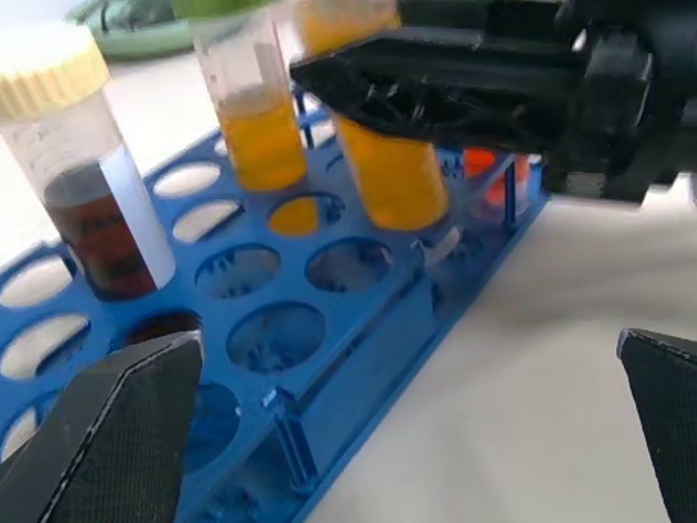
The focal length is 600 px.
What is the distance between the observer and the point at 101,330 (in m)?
0.179

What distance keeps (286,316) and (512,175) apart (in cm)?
11.1

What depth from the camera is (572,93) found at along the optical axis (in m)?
0.127

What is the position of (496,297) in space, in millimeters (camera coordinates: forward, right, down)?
(227, 56, 14)

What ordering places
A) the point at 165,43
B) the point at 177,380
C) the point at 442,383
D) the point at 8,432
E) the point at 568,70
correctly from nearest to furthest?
the point at 177,380, the point at 568,70, the point at 8,432, the point at 442,383, the point at 165,43

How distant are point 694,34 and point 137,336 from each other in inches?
6.44

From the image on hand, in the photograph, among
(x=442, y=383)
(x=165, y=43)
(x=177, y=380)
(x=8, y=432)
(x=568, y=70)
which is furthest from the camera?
(x=165, y=43)

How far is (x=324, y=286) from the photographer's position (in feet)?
0.613

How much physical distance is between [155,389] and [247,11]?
146mm

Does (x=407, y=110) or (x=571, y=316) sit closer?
(x=407, y=110)

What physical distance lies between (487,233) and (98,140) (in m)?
0.147

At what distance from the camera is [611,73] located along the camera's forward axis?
121 millimetres

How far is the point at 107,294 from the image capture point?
186 mm

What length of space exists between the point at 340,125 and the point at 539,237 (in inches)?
4.26

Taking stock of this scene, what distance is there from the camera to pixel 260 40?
0.663 ft

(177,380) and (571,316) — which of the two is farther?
(571,316)

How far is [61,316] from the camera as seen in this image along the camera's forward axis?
0.622 feet

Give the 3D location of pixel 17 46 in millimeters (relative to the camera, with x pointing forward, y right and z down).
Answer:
(155, -83, -54)

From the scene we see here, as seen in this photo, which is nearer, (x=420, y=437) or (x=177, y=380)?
(x=177, y=380)

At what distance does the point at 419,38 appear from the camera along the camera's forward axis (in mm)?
136

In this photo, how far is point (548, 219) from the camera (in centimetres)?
25.9

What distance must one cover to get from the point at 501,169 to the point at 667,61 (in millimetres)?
87

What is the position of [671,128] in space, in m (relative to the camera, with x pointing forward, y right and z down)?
(0.137, 0.073, -0.030)
